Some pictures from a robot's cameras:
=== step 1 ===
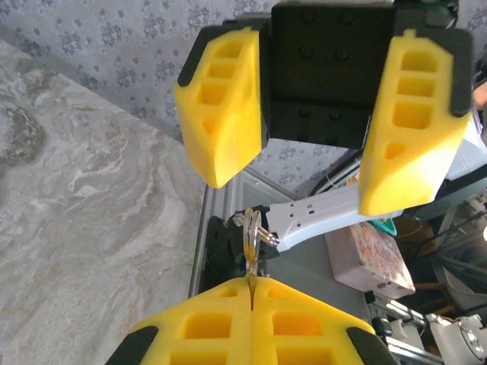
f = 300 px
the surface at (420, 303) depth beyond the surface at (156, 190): 2223 mm.
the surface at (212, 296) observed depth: 78 mm.
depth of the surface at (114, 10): 541 mm.
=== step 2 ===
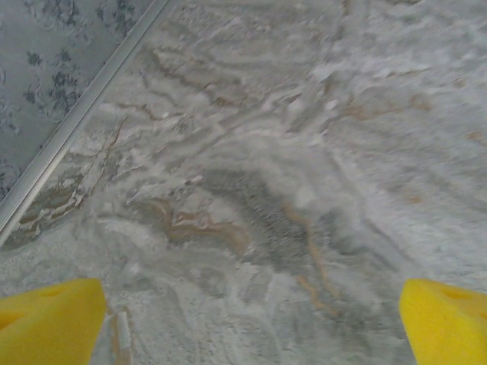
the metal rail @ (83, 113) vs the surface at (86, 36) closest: The metal rail @ (83, 113).
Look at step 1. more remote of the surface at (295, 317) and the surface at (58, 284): The surface at (58, 284).
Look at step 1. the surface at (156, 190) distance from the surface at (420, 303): 3069 mm.
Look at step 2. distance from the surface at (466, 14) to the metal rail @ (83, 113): 314 mm.
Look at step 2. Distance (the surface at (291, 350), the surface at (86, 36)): 343 mm.
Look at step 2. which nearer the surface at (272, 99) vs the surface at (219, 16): The surface at (272, 99).
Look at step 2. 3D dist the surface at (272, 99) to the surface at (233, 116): 31 mm.
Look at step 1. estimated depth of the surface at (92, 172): 481 mm.
